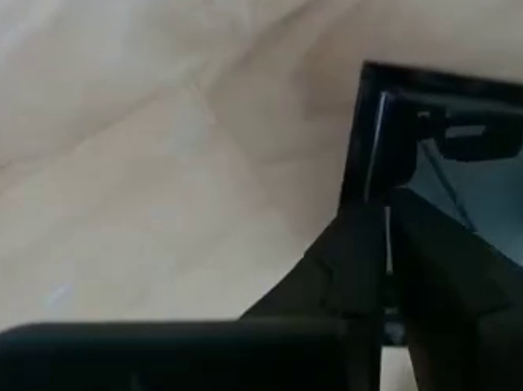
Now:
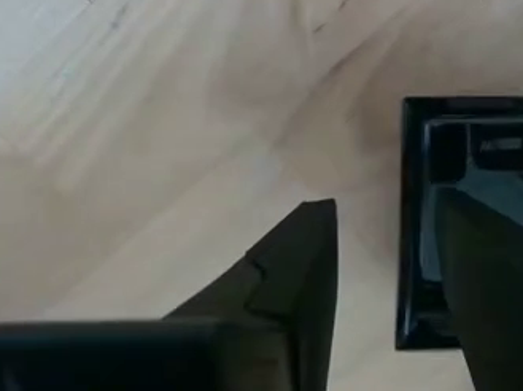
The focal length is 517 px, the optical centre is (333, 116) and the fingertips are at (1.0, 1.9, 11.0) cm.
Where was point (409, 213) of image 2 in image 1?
[346, 190]
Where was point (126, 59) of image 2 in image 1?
out of view
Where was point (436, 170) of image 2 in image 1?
[385, 151]
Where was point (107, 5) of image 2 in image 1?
out of view
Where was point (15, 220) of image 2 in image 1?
out of view
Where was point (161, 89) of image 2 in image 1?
[75, 10]
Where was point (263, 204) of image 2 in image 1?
[180, 162]
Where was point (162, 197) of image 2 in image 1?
[60, 140]
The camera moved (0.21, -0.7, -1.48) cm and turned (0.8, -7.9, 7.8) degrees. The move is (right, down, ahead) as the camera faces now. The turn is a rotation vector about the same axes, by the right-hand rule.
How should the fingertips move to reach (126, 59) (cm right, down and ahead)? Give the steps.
Match in image 1: out of view, so can't triangulate
Depth by eye ≈ 12.2 cm
Right of the camera = (x − centre x) × depth ÷ focal length = (126 − 333) × 12.2 ÷ 517 = -4.9 cm
Down from the camera = (y − centre y) × depth ÷ focal length = (59 − 116) × 12.2 ÷ 517 = -1.3 cm
From the fingertips = (right, down, depth) − fingertips = (-4.9, -1.3, 12.2) − (1.0, 1.9, 11.0) = (-5.9, -3.2, 1.2) cm
Would closing now pinch that exact spot? no
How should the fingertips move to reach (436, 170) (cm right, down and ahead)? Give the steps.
Match in image 1: (385, 151)
Lens distortion: small
With the camera's turn undone = (385, 151) rotated by (-0.8, 7.9, -7.8) degrees = (463, 147)
Shift in x = 463 − 436 = 27 px
Pixels from centre = 463 − 333 = 130 px
Depth = (focal length × move right − pixels from centre × move ahead) ÷ shift = (517 × 0.21 − 130 × (-1.48)) ÷ 27 = (108.57 − (-192.4)) ÷ 27 = 300.97 ÷ 27 = 11.1 cm
Right of the camera = (x − centre x) × depth ÷ focal length = (436 − 333) × 11.1 ÷ 517 = 2.2 cm
Down from the camera = (y − centre y) × depth ÷ focal length = (170 − 116) × 11.1 ÷ 517 = 1.2 cm
From the fingertips = (right, down, depth) − fingertips = (2.2, 1.2, 11.1) − (1.0, 1.9, 11.0) = (1.2, -0.7, 0.1) cm
Would closing now pinch that exact spot? yes
